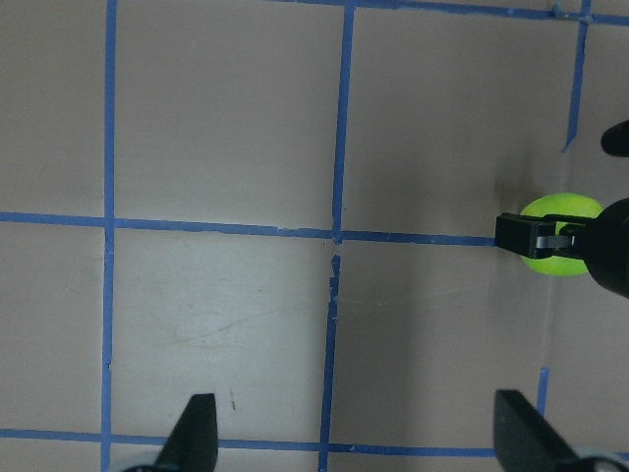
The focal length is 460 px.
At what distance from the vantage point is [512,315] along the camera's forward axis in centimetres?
50.0

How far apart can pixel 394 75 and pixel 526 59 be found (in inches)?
5.45

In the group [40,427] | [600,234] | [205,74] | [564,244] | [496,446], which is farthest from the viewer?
[40,427]

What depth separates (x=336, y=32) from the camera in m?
0.466

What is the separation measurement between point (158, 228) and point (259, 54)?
0.686 feet

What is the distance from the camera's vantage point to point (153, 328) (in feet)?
1.618

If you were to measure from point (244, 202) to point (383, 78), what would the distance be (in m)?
0.194

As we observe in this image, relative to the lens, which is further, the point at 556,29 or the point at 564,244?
the point at 556,29

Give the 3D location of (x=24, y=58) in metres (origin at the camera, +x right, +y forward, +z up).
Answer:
(-0.298, 0.461, 0.183)

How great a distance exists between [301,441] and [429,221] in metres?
0.282

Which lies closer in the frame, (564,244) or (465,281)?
(564,244)

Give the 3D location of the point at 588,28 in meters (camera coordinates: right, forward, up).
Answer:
(0.282, 0.472, 0.218)

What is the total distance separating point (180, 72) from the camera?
46.7 centimetres

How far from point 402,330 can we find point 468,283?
0.088m

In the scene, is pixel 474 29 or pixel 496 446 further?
pixel 474 29

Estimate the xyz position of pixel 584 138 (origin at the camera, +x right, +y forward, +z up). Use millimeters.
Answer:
(283, 482, 106)

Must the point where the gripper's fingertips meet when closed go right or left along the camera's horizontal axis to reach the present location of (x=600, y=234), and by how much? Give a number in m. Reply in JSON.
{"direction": "right", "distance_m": 0.190}

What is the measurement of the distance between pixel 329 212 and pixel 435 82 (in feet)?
0.573

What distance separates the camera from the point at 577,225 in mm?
364

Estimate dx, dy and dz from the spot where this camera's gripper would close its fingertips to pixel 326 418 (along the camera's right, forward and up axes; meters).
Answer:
(-0.002, 0.347, -0.143)

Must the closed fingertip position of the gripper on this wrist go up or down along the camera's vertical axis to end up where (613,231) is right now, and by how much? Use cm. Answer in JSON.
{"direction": "up", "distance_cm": 6.2}

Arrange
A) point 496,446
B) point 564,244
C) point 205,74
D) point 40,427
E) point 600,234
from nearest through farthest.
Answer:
point 496,446 → point 600,234 → point 564,244 → point 205,74 → point 40,427

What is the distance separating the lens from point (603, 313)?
502mm

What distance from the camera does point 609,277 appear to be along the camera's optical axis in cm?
31.9

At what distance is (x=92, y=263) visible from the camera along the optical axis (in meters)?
0.484

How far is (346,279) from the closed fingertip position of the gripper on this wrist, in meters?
0.333

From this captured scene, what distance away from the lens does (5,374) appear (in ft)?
1.621
